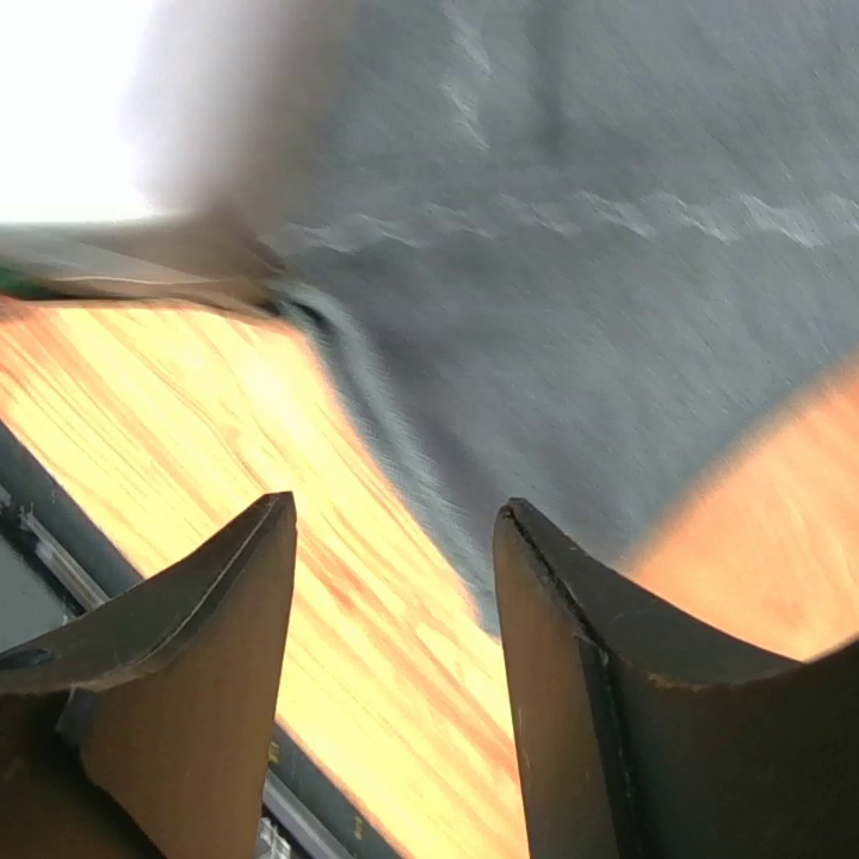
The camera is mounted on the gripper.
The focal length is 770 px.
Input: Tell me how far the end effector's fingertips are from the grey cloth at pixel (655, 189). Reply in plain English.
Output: The gap from the gripper tips to the grey cloth at pixel (655, 189) is around 0.143 meters.
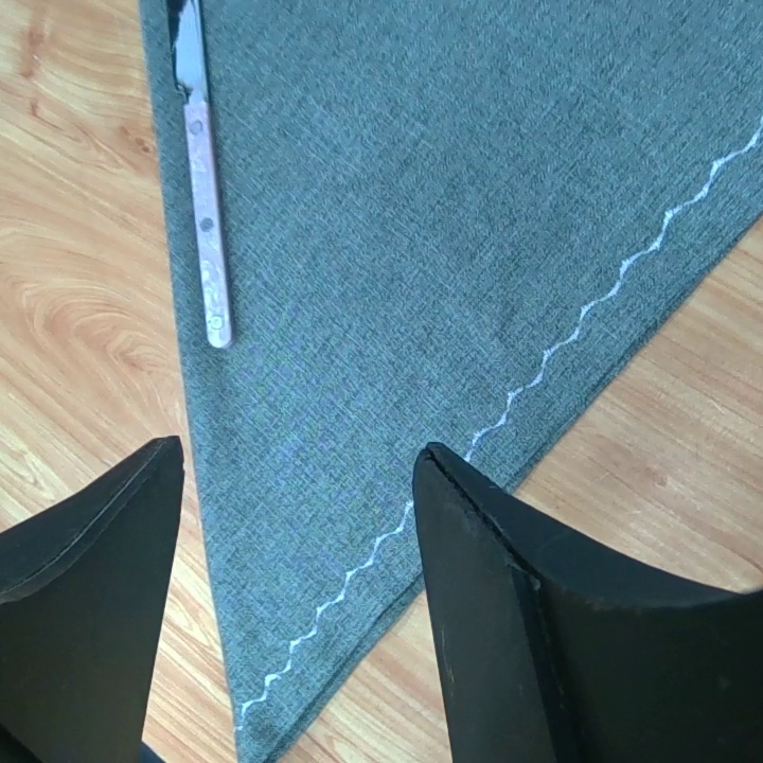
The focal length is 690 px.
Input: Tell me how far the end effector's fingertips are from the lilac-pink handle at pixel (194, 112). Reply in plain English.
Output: The gap from the gripper tips to the lilac-pink handle at pixel (194, 112) is around 0.231 meters.
